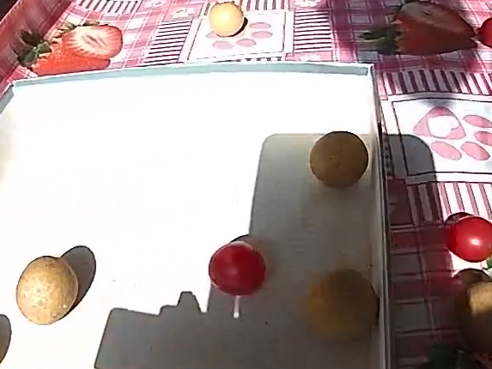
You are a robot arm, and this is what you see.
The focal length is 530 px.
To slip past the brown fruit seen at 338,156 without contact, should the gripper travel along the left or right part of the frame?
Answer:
left
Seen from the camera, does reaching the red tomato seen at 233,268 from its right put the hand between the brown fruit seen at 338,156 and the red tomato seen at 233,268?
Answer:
yes
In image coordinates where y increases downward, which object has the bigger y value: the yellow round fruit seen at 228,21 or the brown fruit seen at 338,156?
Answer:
the brown fruit
